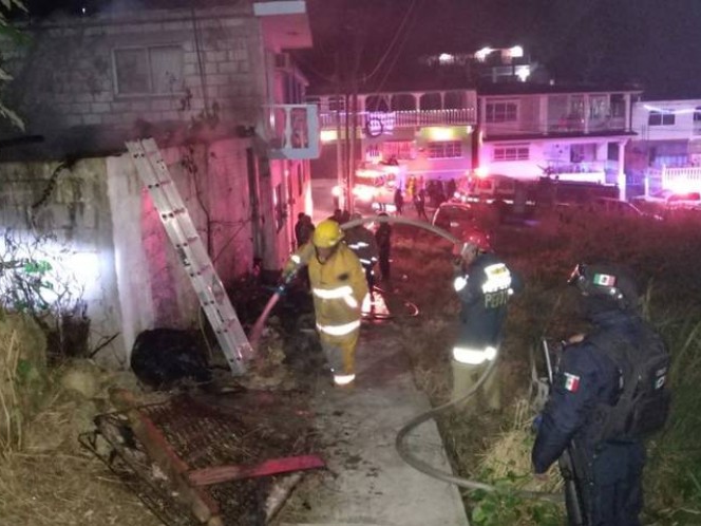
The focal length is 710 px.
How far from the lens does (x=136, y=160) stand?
22.3 ft

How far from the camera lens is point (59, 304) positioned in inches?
259

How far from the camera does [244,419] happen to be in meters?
5.87

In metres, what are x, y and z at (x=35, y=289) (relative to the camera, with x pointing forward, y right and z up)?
(6.50, -2.89, -0.25)

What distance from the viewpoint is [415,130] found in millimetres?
36578

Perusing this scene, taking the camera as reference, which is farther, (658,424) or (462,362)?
(462,362)

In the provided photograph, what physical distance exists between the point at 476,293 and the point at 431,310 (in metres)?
4.73

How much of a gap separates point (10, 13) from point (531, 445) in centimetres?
1275

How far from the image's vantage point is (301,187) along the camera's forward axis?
829 inches

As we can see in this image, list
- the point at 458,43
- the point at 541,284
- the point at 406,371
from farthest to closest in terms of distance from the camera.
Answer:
the point at 458,43 → the point at 541,284 → the point at 406,371

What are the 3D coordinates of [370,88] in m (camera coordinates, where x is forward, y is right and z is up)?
(37.66, 1.04, 9.27)

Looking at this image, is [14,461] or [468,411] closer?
[14,461]

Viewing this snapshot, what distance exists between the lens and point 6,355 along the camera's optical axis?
15.8 ft

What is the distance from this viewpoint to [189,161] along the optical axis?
8702 millimetres

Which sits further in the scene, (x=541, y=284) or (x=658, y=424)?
(x=541, y=284)

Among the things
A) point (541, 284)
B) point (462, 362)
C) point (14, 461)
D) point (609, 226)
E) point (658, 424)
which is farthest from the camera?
point (609, 226)

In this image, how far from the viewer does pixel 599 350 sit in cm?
360

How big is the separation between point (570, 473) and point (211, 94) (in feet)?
34.9

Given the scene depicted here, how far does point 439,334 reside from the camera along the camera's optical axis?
8.84m

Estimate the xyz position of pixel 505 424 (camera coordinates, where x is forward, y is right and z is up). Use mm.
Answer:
(5990, 1304, -1358)

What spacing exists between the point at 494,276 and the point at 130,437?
10.0 feet

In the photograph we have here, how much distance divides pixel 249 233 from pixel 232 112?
2.41 metres

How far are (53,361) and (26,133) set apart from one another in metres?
8.40
